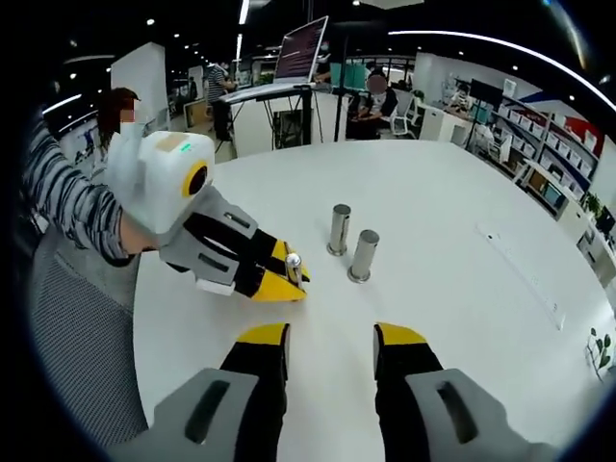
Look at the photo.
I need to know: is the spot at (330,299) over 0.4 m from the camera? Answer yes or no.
no
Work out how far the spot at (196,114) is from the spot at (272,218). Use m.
~4.76 m
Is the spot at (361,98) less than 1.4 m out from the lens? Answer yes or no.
no
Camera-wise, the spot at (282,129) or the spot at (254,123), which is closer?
the spot at (254,123)
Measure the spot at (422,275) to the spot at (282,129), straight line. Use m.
~2.45 m
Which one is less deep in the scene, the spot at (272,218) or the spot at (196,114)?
the spot at (272,218)
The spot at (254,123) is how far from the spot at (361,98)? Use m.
~1.34 m
